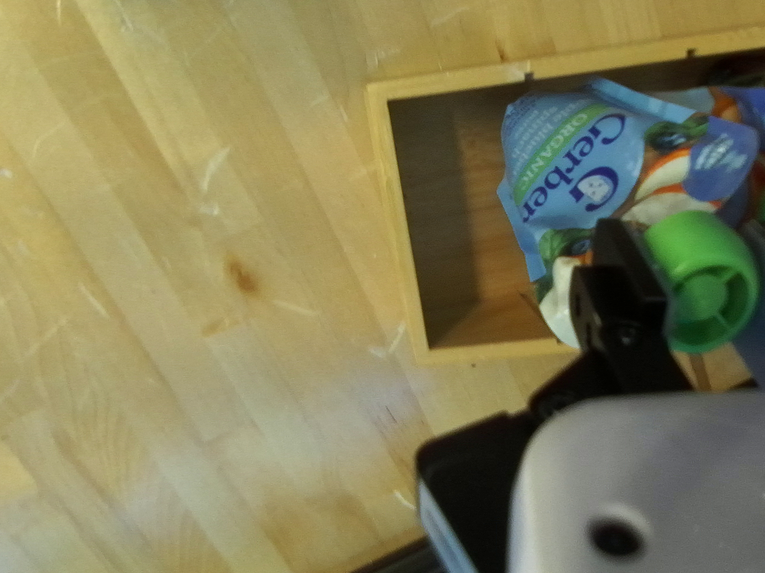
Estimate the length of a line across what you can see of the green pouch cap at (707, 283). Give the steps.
Actual size ~ 3.4 cm
Edges: (690, 210), (722, 344)
Apparent size = sqrt((722 - 690)**2 + (344 - 210)**2) = 138 px
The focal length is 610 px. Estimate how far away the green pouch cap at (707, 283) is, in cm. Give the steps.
Distance from the camera = focal length * actual size / apparent size = 610 * 3.4 / 138 = 15.0 cm
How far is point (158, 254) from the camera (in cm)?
29.8
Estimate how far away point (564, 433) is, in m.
0.09
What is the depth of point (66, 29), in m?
0.26
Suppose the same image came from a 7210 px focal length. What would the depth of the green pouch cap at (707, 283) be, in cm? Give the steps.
Distance from the camera = focal length * actual size / apparent size = 7210 * 3.4 / 138 = 177.6 cm
